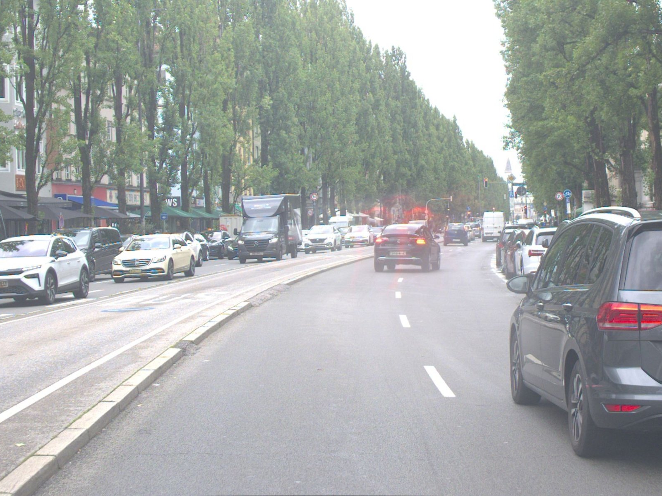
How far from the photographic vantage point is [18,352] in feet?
55.1

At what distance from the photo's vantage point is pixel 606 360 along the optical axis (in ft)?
27.5

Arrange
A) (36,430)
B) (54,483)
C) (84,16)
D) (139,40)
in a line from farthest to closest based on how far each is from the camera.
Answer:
(139,40) > (84,16) > (36,430) > (54,483)

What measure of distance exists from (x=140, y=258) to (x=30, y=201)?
32.1 metres

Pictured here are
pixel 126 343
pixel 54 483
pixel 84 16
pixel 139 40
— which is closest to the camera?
pixel 54 483

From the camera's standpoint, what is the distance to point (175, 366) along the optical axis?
1455cm

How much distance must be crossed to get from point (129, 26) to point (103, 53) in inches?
77.3

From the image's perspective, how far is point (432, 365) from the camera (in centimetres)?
1572

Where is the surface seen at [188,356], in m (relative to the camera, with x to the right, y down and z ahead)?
(-1.58, 1.20, 15.70)

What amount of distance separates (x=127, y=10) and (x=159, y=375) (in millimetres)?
61289

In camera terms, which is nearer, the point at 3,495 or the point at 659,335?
the point at 3,495

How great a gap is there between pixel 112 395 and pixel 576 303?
16.1 feet

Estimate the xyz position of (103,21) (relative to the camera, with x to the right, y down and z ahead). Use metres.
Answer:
(-10.60, -10.50, 65.88)

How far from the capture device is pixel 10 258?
33164 millimetres

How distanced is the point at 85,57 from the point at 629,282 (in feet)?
193

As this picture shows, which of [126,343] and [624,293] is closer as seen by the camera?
[624,293]

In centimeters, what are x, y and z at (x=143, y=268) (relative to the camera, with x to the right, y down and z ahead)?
(-601, 64, 4540)

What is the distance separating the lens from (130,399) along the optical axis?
11.7m

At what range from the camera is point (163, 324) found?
2114 cm

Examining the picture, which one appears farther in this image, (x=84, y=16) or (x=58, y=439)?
(x=84, y=16)

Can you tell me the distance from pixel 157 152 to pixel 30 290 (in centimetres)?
4640

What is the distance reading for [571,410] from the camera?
10.1 m

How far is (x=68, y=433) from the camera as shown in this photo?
988cm
